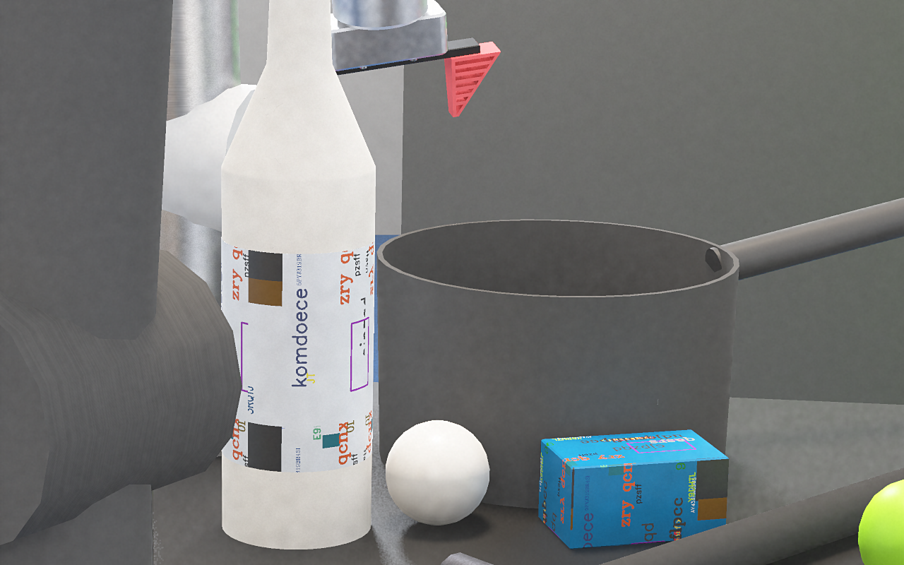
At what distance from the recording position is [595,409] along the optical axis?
126.3 cm

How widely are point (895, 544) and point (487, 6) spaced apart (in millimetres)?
2005

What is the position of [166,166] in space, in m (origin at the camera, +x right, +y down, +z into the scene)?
(-0.155, -0.063, 1.321)

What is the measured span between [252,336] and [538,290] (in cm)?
30.0

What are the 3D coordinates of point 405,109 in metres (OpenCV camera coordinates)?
(-0.060, -0.221, 3.110)

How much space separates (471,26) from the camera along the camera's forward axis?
3.078 m

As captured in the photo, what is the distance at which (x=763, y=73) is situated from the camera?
10.037 ft

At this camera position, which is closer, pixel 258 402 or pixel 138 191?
pixel 138 191

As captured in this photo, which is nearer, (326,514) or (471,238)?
(326,514)

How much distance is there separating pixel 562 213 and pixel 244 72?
5.988ft

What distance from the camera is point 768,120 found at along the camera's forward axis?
3.072 m

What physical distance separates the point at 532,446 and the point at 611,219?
1.865 meters

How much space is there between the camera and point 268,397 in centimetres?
118.9

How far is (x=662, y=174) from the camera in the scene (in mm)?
3099

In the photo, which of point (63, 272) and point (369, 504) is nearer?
point (63, 272)

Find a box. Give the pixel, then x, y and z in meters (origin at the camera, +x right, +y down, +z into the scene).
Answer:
(631, 488), at (0.090, 0.103, 1.215)

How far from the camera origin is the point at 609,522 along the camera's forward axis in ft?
3.988

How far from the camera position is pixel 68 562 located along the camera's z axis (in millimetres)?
923
